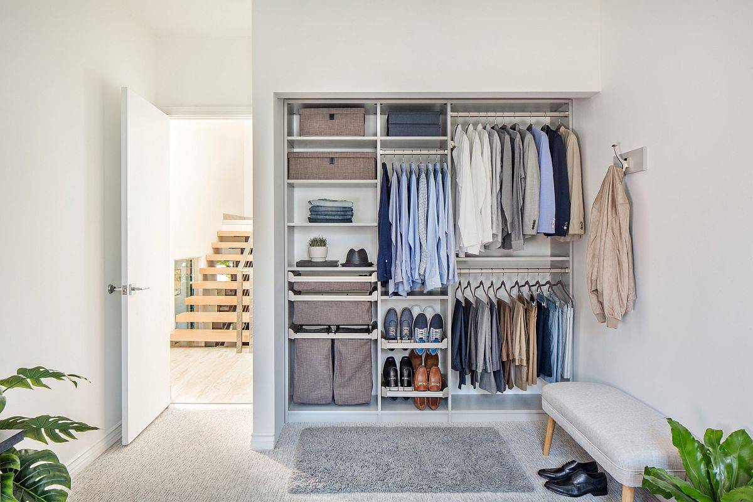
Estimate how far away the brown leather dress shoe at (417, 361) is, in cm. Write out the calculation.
Edges: (415, 349), (416, 371)
Actual size parallel to the image plane ≈ 15.2 cm
Size in the image = √((416 - 415)² + (371 - 349)²) = 22 px
Focal length ≈ 460 px
Depth = focal length × actual size / size in the image = 460 × 15.2 / 22 = 317.8 cm
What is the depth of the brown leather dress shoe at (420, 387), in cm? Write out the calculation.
Edges: (420, 364), (420, 410)
Actual size parallel to the image plane ≈ 30.0 cm
Size in the image = 410 - 364 = 46 px
Depth = focal length × actual size / size in the image = 460 × 30.0 / 46 = 300.0 cm
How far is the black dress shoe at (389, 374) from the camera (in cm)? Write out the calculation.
Edges: (389, 356), (390, 389)
Actual size parallel to the image plane ≈ 21.9 cm
Size in the image = √((390 - 389)² + (389 - 356)²) = 33 px
Depth = focal length × actual size / size in the image = 460 × 21.9 / 33 = 305.3 cm
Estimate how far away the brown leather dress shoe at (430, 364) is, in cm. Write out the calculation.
Edges: (426, 353), (428, 375)
Actual size parallel to the image plane ≈ 15.4 cm
Size in the image = √((428 - 426)² + (375 - 353)²) = 22 px
Depth = focal length × actual size / size in the image = 460 × 15.4 / 22 = 322.0 cm
